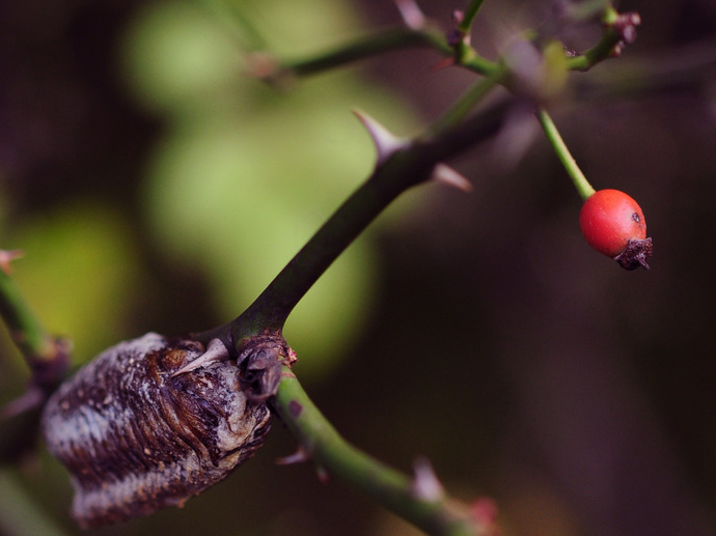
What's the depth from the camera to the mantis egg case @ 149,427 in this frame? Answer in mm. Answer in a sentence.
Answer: The estimated depth of the mantis egg case @ 149,427 from the camera is 140 millimetres.
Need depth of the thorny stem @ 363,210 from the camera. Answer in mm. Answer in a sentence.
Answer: The thorny stem @ 363,210 has a depth from the camera of 138 millimetres.
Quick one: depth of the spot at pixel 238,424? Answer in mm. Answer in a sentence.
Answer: The photo places the spot at pixel 238,424 at a depth of 137 millimetres.
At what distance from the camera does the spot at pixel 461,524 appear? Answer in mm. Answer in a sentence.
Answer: The camera sees the spot at pixel 461,524 at a depth of 126 millimetres.
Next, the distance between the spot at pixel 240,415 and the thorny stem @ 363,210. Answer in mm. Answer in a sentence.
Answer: The segment joining the spot at pixel 240,415 and the thorny stem @ 363,210 has a length of 25 millimetres.
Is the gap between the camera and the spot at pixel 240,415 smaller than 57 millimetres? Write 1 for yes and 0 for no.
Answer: 0
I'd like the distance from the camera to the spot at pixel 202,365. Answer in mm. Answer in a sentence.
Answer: Measured from the camera, the spot at pixel 202,365 is 137 millimetres away.
